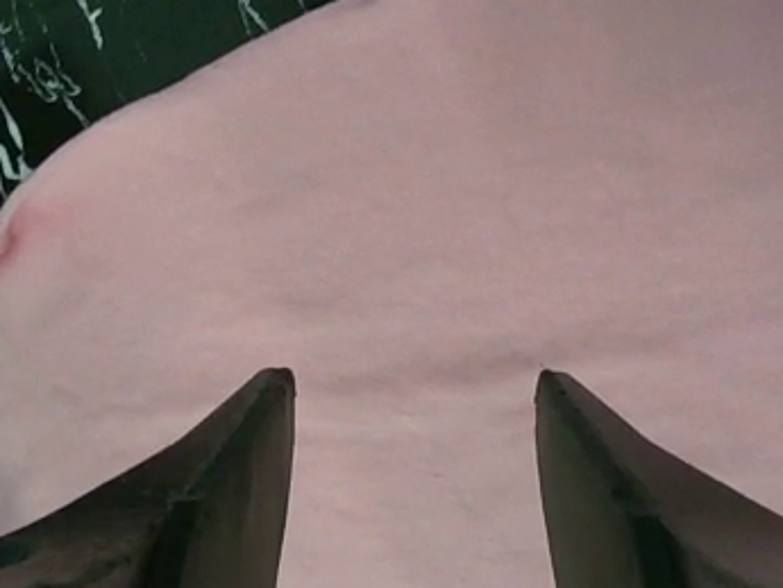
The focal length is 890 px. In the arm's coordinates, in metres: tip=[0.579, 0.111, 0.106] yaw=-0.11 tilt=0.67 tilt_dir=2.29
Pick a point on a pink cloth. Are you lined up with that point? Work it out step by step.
Pink cloth: pixel (754, 139)
Spot straight below the gripper: (597, 218)
Error right in the image: about 0.033 m
Error up in the image: about 0.025 m
Image right, in the arm's axes = (cos(yaw), sin(yaw)) = (cos(-0.11), sin(-0.11)) = (0.994, -0.110)
Image up, in the arm's axes = (-sin(yaw), cos(yaw)) = (0.110, 0.994)
Move = error right * image right + error up * image up = 0.033 * (0.994, -0.110) + 0.025 * (0.110, 0.994) = (0.036, 0.021) m
Goal = tip + move = (0.579, 0.111) + (0.036, 0.021) = (0.615, 0.132) m
Length of the move = sqrt(0.036^2 + 0.021^2) = 0.042 m
Lined up (within 0.02 m)? 0.042 >= 0.02, so no
